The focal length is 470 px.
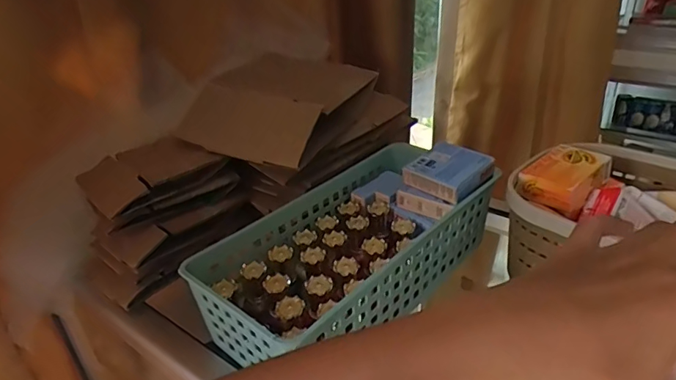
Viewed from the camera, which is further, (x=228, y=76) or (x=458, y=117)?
(x=458, y=117)

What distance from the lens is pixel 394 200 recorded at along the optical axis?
1.551 feet

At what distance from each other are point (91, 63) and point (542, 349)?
0.607 meters

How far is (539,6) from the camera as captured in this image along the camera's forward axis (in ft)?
3.336

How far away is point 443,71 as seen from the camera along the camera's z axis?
1.048 meters

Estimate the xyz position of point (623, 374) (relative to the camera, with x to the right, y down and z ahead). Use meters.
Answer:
(0.112, 0.072, 0.185)

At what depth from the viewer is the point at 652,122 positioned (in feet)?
4.973

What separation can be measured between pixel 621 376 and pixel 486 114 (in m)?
0.967

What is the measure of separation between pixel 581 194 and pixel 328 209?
0.233m

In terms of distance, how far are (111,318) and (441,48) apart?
829 mm

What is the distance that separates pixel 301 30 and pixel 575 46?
0.810 m

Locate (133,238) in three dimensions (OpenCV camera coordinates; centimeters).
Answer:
(-20.1, 4.8, 46.2)

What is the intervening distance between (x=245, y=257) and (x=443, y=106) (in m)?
0.780

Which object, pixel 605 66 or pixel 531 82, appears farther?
pixel 605 66

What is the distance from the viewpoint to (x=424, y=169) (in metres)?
0.460

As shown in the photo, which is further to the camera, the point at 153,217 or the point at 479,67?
the point at 479,67

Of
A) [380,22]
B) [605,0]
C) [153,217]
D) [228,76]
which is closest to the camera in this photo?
[153,217]

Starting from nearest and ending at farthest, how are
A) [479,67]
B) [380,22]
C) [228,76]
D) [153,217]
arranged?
1. [153,217]
2. [228,76]
3. [380,22]
4. [479,67]

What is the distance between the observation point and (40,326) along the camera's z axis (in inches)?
21.16

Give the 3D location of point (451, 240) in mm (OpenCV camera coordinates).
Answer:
(105, 47, 438)

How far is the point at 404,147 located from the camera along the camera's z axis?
21.45 inches

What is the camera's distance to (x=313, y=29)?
0.722 meters

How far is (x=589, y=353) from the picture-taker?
0.184 meters
